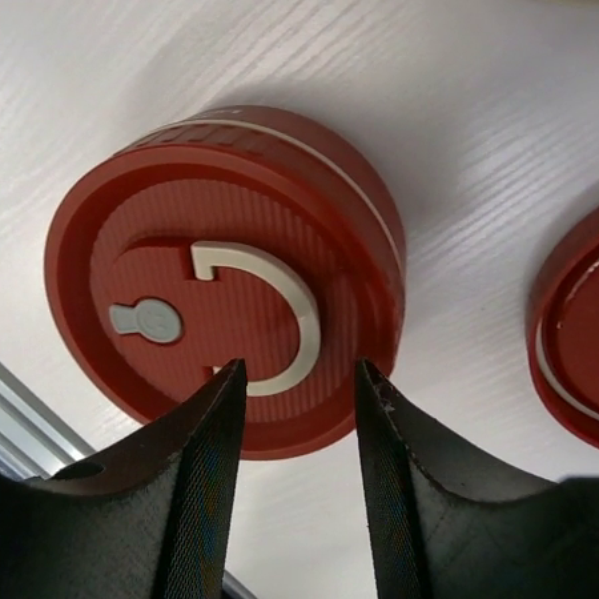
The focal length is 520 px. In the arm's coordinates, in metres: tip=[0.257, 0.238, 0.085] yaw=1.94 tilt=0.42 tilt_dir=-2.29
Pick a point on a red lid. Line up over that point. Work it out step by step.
Red lid: pixel (222, 277)
Spot straight below the gripper: (302, 349)
Gap right in the picture ~ -0.024 m
Gap up in the picture ~ 0.021 m
Picture right, in the arm's axes = (cos(yaw), sin(yaw)) = (cos(1.94), sin(1.94)) = (-0.361, 0.933)
Picture up, in the arm's axes = (-sin(yaw), cos(yaw)) = (-0.933, -0.361)
Move = gap right * picture right + gap up * picture up = -0.024 * (-0.361, 0.933) + 0.021 * (-0.933, -0.361) = (-0.011, -0.030) m
New position = tip + move = (0.257, 0.238) + (-0.011, -0.030) = (0.246, 0.208) m
Length of the move = sqrt((-0.011)**2 + (-0.030)**2) = 0.032 m
Lined up before moving (within 0.02 m)? 0.032 >= 0.02, so no
